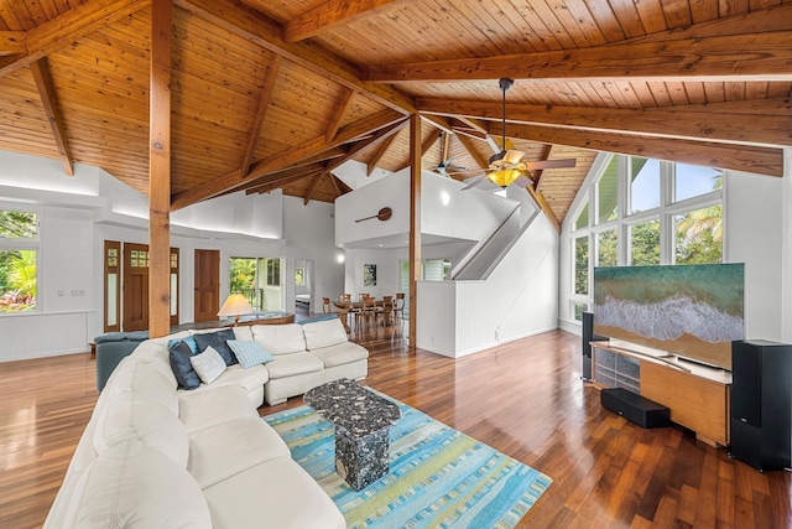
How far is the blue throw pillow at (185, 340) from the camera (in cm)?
325.6
